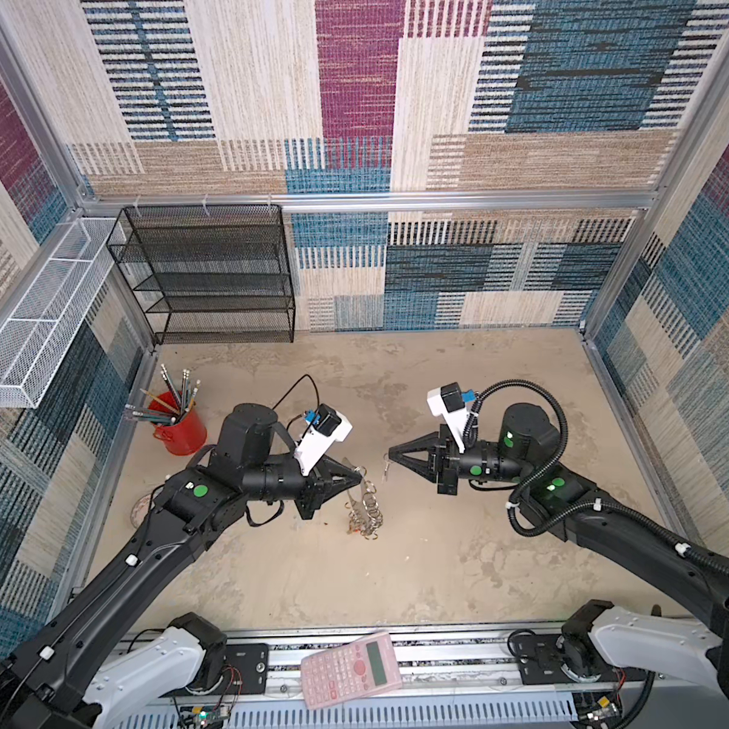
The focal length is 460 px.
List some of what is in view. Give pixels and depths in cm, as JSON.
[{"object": "red pencil cup", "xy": [180, 426], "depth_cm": 91.9}, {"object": "black wire mesh shelf", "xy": [222, 273], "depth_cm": 111.5}, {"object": "pink calculator", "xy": [367, 667], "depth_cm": 73.9}, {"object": "white wire mesh basket", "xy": [11, 369], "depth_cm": 71.3}]
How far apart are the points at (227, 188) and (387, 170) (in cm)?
33.0
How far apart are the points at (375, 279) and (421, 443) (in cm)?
58.1
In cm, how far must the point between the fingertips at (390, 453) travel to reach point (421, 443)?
5.2
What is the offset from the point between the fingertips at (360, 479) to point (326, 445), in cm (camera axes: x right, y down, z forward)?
-4.7, -6.1, -7.2
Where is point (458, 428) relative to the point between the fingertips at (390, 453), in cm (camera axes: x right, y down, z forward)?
9.3, -4.2, -4.5
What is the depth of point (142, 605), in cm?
45.9
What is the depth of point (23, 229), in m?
0.806
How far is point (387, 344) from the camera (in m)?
1.213
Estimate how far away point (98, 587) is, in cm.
44.6
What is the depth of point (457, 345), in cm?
121.0
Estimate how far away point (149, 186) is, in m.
0.934
